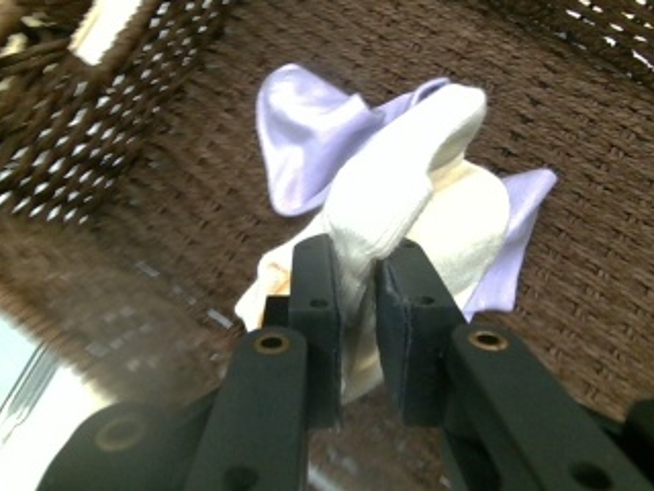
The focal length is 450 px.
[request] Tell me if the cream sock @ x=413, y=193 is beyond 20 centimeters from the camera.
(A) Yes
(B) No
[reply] B
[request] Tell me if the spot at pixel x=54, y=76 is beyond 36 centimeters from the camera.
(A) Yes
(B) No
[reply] B
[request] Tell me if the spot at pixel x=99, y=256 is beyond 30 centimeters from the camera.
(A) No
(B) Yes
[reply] A
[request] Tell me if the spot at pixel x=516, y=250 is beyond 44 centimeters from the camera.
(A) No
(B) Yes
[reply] A
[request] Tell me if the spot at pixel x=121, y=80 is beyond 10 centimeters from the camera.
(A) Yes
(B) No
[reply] A
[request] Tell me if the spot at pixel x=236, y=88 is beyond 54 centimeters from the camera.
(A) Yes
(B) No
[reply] B
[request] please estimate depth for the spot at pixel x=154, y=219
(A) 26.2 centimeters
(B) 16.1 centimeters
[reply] A
